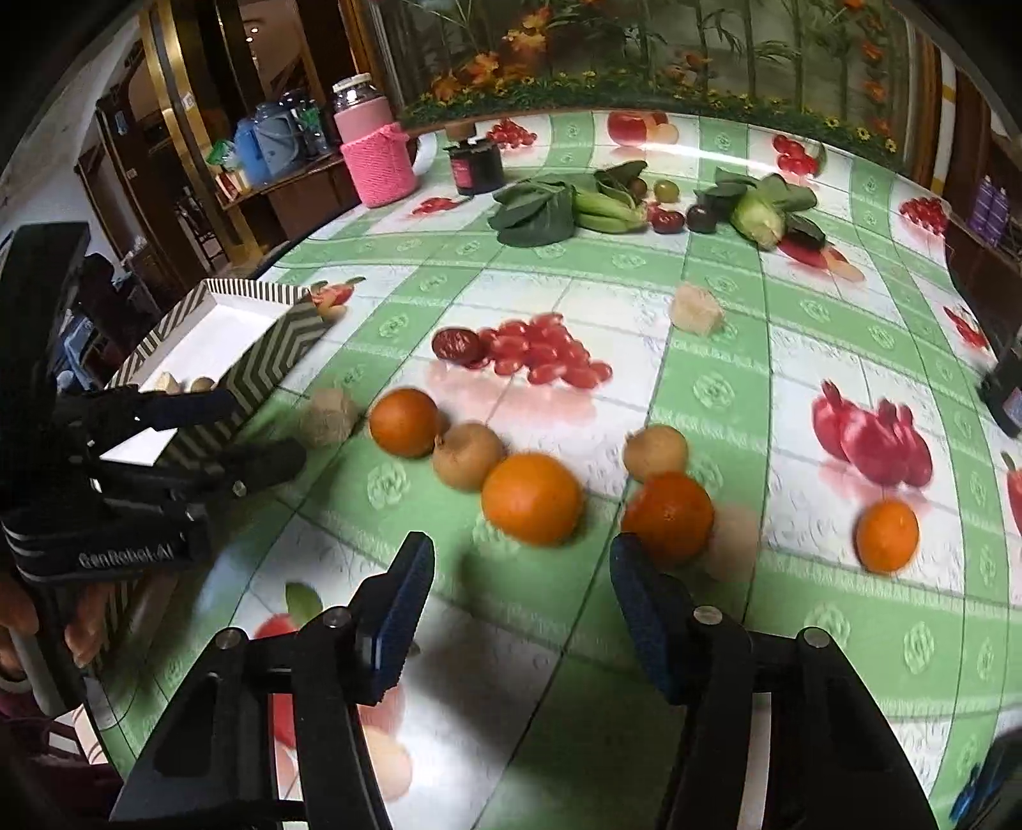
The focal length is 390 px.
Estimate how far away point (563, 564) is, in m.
0.136
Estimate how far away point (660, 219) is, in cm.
25.9
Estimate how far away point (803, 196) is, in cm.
23.3
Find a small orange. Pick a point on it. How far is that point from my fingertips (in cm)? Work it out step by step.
Where the fingertips would meet: at (525, 547), depth: about 12.9 cm
Small orange: at (406, 422), depth: about 15.5 cm
Ahead = object depth - fingertip depth = 15.5 - 12.9 = 2.6 cm
Right of the fingertips: about -4.8 cm
Down from the fingertips: about -4.4 cm
Straight-line distance = sqrt(ahead^2 + right^2 + down^2) = sqrt(2.6^2 + (-4.8)^2 + (-4.4)^2) = 7.0 cm
